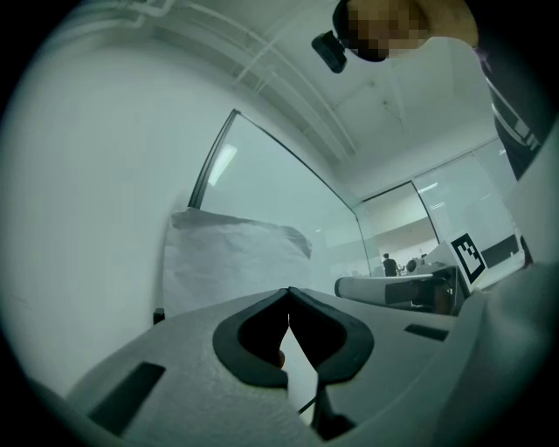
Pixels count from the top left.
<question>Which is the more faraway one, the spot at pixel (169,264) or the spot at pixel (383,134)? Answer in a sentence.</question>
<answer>Of the spot at pixel (169,264) and the spot at pixel (383,134), the camera is farther from the spot at pixel (383,134).</answer>
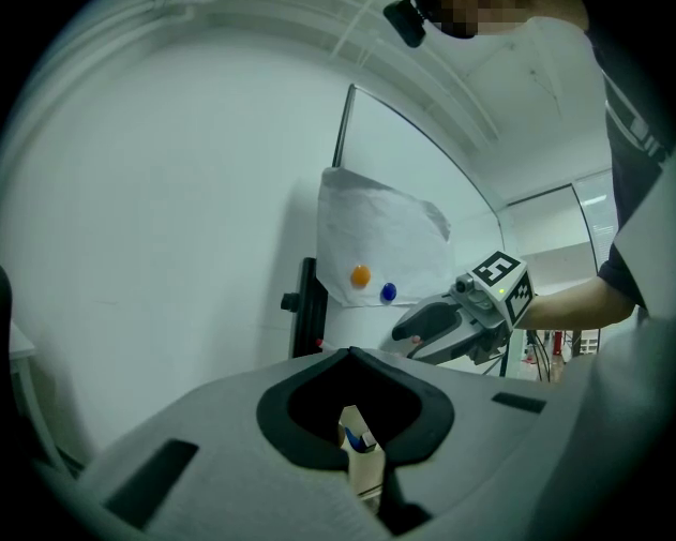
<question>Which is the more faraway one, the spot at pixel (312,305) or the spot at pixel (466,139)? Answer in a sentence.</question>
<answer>Of the spot at pixel (312,305) and the spot at pixel (466,139), the camera is farther from the spot at pixel (466,139).</answer>
